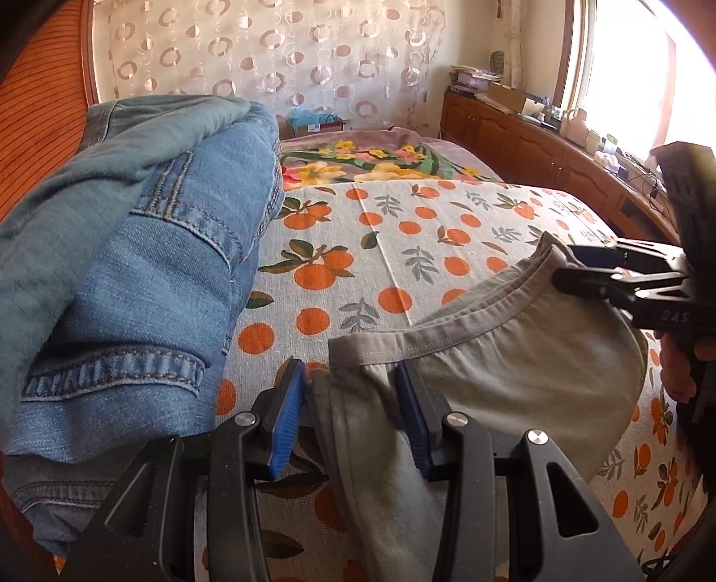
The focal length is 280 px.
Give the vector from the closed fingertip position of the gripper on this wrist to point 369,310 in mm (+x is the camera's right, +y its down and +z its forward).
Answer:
(11, -29, 36)

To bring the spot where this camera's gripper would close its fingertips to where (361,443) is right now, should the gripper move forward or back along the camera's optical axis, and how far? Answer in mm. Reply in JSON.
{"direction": "back", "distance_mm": 25}

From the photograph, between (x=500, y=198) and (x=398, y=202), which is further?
(x=500, y=198)

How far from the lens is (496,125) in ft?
4.293

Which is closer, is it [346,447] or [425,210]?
[346,447]

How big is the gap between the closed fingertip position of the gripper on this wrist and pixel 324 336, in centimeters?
3.1

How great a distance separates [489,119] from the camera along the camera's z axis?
1341 mm

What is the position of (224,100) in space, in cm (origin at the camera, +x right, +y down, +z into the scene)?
(-8.4, -13.3, 13.4)

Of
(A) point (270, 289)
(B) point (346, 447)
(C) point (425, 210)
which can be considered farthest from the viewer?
(C) point (425, 210)

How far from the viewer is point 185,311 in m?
0.079

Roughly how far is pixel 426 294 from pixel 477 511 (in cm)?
14.4

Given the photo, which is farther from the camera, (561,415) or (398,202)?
(398,202)

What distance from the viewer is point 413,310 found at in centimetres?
16.7

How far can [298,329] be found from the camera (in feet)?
0.511

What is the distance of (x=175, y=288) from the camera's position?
0.256 ft

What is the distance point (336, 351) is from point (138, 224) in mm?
100

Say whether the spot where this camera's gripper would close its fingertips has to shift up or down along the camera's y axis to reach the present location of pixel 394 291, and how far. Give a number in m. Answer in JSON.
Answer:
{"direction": "up", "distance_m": 0.041}

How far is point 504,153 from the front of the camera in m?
1.352

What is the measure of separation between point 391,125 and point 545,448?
213.0 centimetres

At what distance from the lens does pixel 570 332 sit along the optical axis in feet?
0.447

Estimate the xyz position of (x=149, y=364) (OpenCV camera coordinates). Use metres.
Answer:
(-0.056, 0.018, 0.061)

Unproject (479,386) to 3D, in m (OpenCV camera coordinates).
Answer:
(0.064, 0.043, 0.124)

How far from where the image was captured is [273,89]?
1339 millimetres

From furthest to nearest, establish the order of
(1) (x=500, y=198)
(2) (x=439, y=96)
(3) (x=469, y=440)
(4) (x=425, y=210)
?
(2) (x=439, y=96)
(1) (x=500, y=198)
(4) (x=425, y=210)
(3) (x=469, y=440)

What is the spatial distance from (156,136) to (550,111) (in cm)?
206.5

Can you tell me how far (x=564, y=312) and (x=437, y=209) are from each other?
5.92 inches

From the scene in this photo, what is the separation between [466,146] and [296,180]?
1.476m
